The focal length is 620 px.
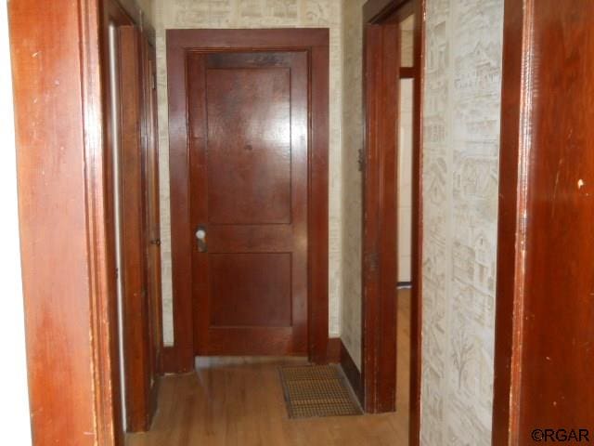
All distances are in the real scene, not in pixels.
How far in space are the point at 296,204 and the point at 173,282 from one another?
0.91 meters

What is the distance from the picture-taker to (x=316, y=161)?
3854 millimetres

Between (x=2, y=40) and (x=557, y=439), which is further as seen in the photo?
(x=557, y=439)

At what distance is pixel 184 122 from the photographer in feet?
12.3

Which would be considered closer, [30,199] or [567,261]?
[30,199]

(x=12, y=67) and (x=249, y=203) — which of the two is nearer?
(x=12, y=67)

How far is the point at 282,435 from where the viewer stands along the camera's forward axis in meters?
3.07

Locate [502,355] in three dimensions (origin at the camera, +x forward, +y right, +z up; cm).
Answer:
(149, 49, -32)

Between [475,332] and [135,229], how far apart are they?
1815mm

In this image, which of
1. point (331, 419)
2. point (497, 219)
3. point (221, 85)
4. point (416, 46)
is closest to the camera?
point (497, 219)

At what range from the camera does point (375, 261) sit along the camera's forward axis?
3244mm

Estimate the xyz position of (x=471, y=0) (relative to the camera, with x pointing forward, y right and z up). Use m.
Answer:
(1.73, 0.48, 0.62)

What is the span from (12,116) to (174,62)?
280 cm

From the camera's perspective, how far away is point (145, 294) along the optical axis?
10.4ft

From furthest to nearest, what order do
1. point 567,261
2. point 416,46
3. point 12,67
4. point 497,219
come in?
point 416,46 > point 497,219 > point 567,261 > point 12,67

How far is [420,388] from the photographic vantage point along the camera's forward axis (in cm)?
224

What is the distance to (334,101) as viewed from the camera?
383cm

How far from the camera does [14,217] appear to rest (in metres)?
1.04

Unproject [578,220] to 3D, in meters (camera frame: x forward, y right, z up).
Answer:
(1.18, 0.53, 0.00)

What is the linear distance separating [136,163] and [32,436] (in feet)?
6.82

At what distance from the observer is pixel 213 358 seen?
13.5 feet

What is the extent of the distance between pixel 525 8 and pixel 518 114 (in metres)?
0.22

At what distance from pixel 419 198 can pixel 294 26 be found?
195 centimetres
